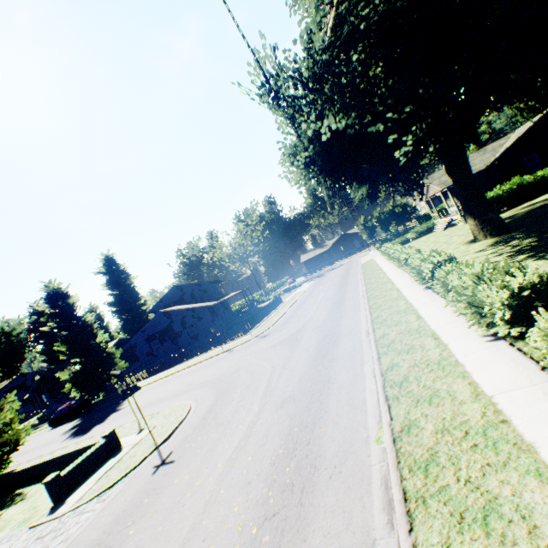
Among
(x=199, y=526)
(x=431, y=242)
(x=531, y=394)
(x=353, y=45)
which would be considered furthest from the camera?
(x=431, y=242)

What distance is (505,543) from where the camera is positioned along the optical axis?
10.2 feet

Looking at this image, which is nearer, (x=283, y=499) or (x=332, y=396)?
(x=283, y=499)

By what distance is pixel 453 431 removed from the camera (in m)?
4.88

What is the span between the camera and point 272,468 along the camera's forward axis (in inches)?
251

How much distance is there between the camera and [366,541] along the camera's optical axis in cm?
394

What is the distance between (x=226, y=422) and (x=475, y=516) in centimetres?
815

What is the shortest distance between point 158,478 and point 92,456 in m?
5.46

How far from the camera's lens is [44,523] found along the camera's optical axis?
29.8 ft

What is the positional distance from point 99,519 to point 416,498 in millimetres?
8760

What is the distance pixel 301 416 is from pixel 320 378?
2055 mm

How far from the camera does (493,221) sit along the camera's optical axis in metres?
17.6

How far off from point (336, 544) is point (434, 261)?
12294mm

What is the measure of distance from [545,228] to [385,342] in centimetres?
1212

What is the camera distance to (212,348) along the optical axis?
28.7 metres

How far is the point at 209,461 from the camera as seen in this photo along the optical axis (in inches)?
315

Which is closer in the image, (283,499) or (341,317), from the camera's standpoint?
(283,499)

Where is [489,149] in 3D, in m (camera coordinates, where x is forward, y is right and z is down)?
(31.16, 24.49, -14.17)

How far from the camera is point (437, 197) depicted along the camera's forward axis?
7369cm

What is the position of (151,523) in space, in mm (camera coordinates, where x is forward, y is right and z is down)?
(6523, -2905, 5942)

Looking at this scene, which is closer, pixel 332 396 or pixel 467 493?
pixel 467 493

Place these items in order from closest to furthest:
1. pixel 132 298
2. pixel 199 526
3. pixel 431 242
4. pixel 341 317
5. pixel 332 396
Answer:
1. pixel 199 526
2. pixel 332 396
3. pixel 341 317
4. pixel 431 242
5. pixel 132 298

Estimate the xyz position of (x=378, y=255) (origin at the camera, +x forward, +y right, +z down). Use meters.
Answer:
(40.53, 15.39, -2.72)
